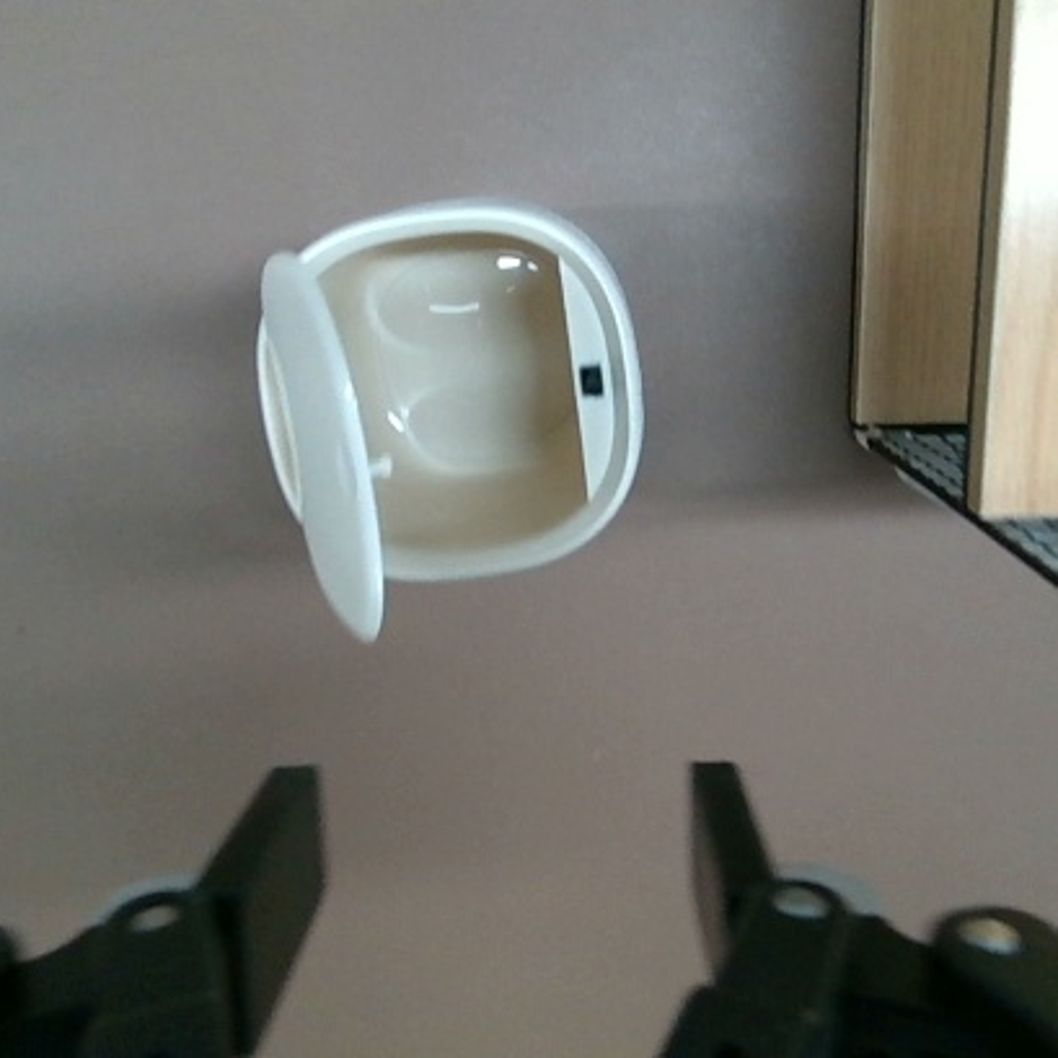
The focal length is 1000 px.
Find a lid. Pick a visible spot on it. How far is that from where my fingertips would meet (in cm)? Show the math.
Where the fingertips would meet: pixel (512, 781), depth: about 15.5 cm
Lid: pixel (332, 477), depth: about 30.3 cm
Ahead = object depth - fingertip depth = 30.3 - 15.5 = 14.8 cm
Right of the fingertips: about -6.4 cm
Down from the fingertips: about -4.2 cm
Distance = sqrt(ahead^2 + right^2 + down^2) = sqrt(14.8^2 + (-6.4)^2 + (-4.2)^2) = 16.7 cm
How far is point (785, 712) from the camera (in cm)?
52.7
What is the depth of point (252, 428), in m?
0.490
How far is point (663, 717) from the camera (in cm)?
52.7
